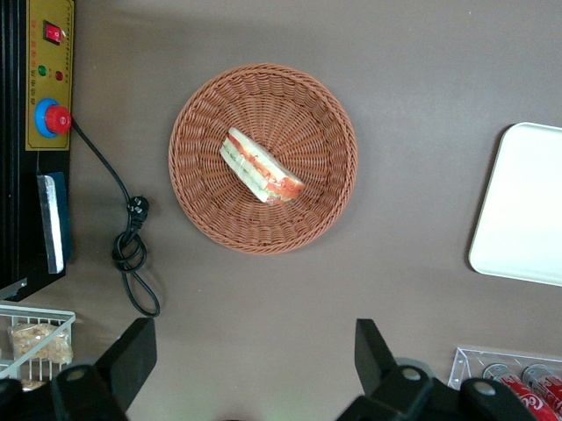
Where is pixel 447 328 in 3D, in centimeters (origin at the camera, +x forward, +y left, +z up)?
(63.5, -30.7, -21.3)

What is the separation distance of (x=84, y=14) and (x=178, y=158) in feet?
0.921

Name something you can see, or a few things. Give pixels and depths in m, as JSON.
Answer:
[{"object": "tray", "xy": [525, 210], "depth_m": 0.589}, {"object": "basket", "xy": [312, 115], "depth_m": 0.553}, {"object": "sandwich", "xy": [260, 165], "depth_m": 0.480}]

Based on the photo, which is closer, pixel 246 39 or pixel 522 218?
pixel 246 39

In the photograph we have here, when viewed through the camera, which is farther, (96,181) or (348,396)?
(348,396)

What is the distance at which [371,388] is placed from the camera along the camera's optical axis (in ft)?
0.386

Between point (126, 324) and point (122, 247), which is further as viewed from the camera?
point (126, 324)

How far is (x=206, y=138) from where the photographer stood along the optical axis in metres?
0.564

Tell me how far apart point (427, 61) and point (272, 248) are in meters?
0.394

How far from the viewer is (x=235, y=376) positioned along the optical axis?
66.3 centimetres

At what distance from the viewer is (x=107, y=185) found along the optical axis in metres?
0.597

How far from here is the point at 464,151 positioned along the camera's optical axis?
1.882 feet

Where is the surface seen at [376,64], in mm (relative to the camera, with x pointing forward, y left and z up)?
(551, -151, 245)

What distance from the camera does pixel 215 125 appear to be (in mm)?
560

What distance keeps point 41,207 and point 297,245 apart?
39.3cm

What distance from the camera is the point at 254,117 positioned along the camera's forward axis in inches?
21.87

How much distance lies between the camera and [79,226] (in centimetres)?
61.2

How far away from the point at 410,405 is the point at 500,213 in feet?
2.002
